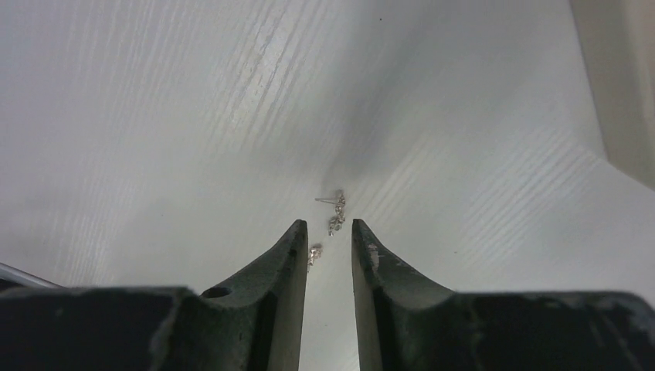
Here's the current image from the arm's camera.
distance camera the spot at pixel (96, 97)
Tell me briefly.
I'd say 15.8 centimeters.
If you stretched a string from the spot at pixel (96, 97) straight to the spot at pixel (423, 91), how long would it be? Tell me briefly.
It's about 15.3 centimeters.
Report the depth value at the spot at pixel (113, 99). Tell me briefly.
Estimated at 15.8 centimeters.
